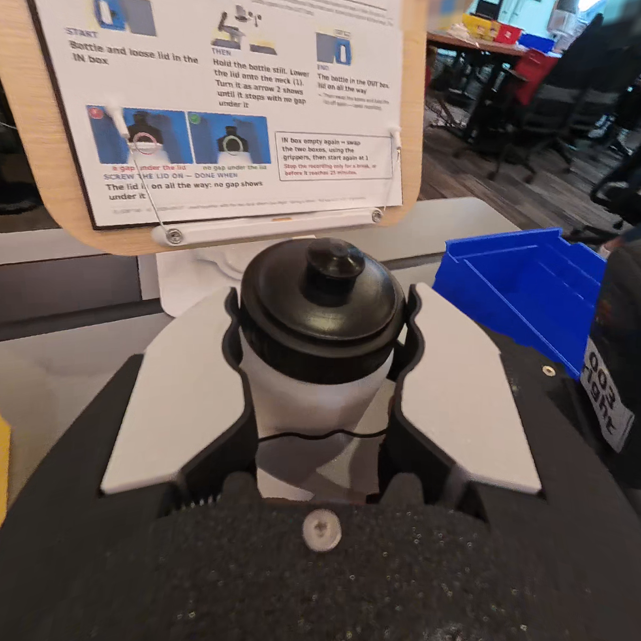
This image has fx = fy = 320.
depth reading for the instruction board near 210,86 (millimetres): 239
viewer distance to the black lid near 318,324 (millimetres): 107
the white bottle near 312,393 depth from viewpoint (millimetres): 120
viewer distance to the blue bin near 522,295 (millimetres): 488
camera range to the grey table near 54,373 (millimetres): 298
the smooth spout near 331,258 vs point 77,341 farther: point 77,341
